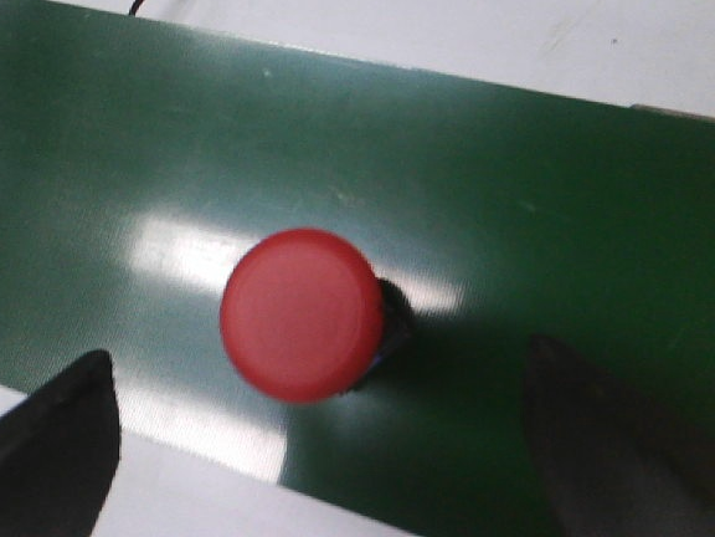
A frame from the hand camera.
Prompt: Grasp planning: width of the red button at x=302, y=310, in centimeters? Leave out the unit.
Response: 3.0

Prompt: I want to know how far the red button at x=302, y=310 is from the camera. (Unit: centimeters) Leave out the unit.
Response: 11.0

